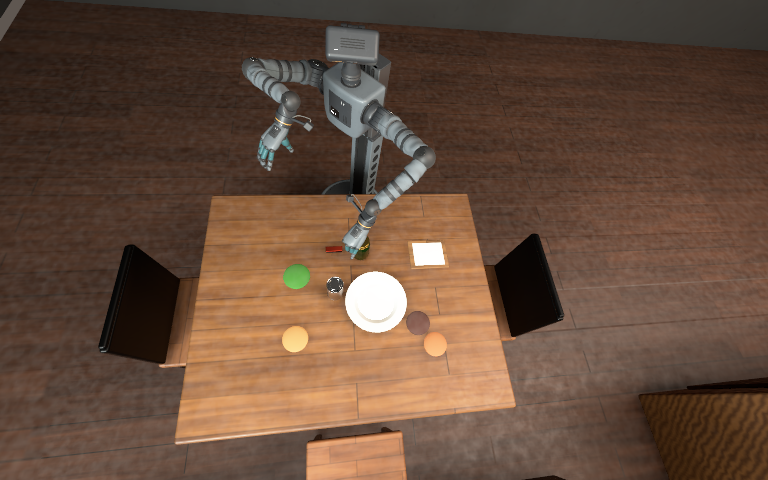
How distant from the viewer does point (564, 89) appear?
3370 mm

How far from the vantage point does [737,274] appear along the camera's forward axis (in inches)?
103.69

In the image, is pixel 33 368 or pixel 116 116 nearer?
pixel 33 368

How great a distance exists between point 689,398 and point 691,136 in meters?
2.785

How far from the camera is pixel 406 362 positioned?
1.320 m

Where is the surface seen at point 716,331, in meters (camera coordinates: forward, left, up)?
(2.391, -2.400, -0.660)

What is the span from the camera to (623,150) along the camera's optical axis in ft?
10.134

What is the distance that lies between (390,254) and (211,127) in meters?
2.023

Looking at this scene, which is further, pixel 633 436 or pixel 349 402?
pixel 633 436

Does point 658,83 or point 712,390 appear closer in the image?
point 712,390

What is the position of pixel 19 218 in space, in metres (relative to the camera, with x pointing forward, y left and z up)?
(2.127, 2.341, 0.138)

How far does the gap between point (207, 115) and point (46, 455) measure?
2325mm

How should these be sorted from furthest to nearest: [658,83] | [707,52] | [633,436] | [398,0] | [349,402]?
[707,52]
[658,83]
[398,0]
[633,436]
[349,402]

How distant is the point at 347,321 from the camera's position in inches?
53.57

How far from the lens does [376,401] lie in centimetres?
124.6

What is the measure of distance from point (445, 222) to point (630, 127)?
2846 millimetres

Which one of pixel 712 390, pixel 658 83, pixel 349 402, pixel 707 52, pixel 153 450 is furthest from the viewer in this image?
pixel 707 52

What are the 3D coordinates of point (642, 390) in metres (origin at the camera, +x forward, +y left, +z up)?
(2.141, -1.671, -0.973)

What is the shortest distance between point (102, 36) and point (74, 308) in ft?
8.120

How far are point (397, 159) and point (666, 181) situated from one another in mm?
2451

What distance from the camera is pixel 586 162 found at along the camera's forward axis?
296.3 cm

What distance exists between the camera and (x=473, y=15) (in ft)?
11.409

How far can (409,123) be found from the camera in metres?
2.904
